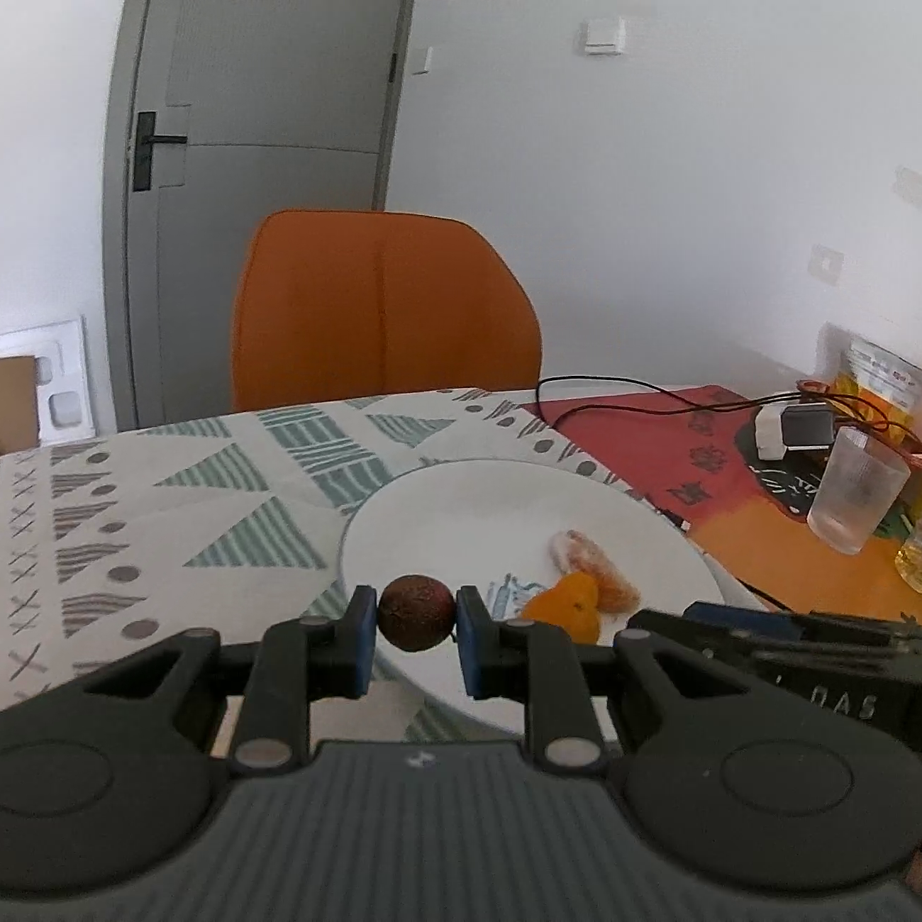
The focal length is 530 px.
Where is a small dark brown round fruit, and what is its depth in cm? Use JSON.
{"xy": [418, 612], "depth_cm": 13.6}
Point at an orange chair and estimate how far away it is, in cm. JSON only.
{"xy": [382, 313], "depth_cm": 73.7}
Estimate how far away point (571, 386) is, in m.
0.666
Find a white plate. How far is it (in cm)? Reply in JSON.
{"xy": [467, 504], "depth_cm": 32.4}
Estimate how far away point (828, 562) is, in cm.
36.7
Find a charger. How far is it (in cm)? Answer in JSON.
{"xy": [793, 430], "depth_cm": 49.7}
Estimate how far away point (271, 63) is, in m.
1.138
